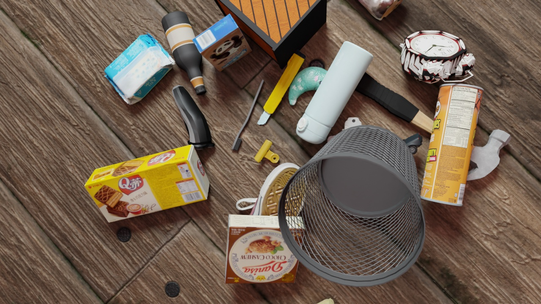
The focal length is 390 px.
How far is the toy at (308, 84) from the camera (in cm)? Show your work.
Opposite edges: (288, 97), (327, 70)
Actual span across the line of sight ≈ 10.0 cm
Span in the image = √((327 − 288)² + (97 − 70)²) = 47 px
Distance = focal length × actual span / span in the image = 390 × 10.0 / 47 = 83.0 cm
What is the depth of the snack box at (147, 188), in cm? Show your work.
Opposite edges: (91, 198), (204, 169)
Actual span across the line of sight ≈ 24.7 cm
Span in the image = √((204 − 91)² + (198 − 169)²) = 117 px
Distance = focal length × actual span / span in the image = 390 × 24.7 / 117 = 82.3 cm
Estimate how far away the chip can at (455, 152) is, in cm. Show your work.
Opposite edges: (462, 83), (441, 202)
Actual span across the line of sight ≈ 22.5 cm
Span in the image = √((462 − 441)² + (202 − 83)²) = 121 px
Distance = focal length × actual span / span in the image = 390 × 22.5 / 121 = 72.5 cm
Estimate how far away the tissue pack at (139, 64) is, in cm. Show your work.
Opposite edges: (116, 91), (162, 46)
Actual span across the line of sight ≈ 14.2 cm
Span in the image = √((162 − 116)² + (91 − 46)²) = 64 px
Distance = focal length × actual span / span in the image = 390 × 14.2 / 64 = 86.5 cm
